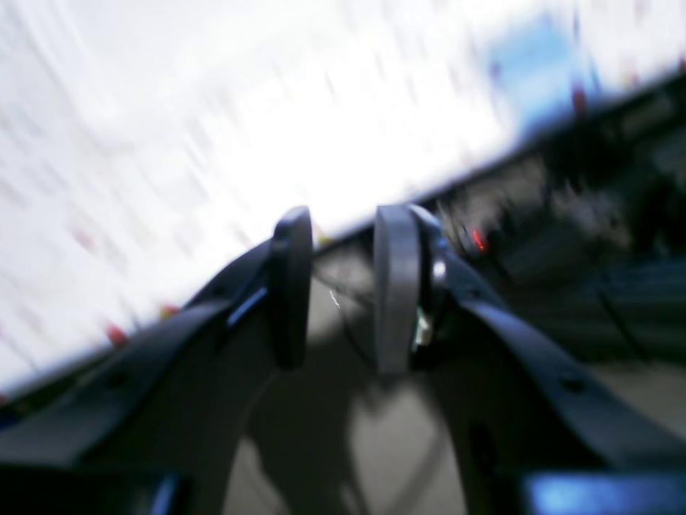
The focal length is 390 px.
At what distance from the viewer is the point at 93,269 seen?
22.4 centimetres

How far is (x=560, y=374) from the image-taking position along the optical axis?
0.208ft

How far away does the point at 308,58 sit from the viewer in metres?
0.24

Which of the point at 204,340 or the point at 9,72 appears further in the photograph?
the point at 9,72

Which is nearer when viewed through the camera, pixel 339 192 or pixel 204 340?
pixel 204 340

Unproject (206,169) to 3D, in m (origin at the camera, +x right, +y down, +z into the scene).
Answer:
(-0.081, -0.052, 0.233)

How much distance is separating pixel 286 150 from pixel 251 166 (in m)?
0.02

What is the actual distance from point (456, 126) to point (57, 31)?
0.25m

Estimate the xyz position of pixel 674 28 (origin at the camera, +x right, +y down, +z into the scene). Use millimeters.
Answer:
(205, -142, 232)

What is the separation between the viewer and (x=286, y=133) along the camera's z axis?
23.6 centimetres

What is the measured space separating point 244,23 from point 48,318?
20.8 cm

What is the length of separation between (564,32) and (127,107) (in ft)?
0.88

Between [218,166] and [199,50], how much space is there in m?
0.07

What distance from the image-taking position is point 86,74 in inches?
9.36

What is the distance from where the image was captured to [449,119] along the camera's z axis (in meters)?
0.23

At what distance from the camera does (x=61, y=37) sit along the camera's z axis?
23.9 cm

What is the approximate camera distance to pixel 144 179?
231 mm

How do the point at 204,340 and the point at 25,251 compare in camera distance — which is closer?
the point at 204,340

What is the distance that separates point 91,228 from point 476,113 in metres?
0.24

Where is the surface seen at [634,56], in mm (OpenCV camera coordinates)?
(179, -123, 232)

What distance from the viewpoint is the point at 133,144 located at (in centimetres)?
23.4
